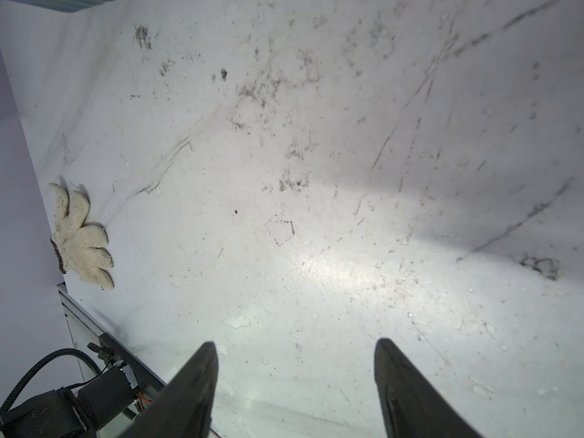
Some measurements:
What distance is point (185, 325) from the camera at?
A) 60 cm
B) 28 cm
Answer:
B)
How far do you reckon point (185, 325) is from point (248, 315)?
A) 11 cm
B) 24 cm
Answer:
A)
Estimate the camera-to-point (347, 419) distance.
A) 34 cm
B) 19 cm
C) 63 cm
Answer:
B)
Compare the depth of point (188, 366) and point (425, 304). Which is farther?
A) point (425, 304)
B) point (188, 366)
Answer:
A)
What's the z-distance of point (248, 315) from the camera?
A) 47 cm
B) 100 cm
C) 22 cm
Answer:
C)
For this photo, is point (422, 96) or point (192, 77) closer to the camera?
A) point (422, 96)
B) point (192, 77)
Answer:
A)
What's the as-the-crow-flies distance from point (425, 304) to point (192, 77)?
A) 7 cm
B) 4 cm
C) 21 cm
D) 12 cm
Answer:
C)
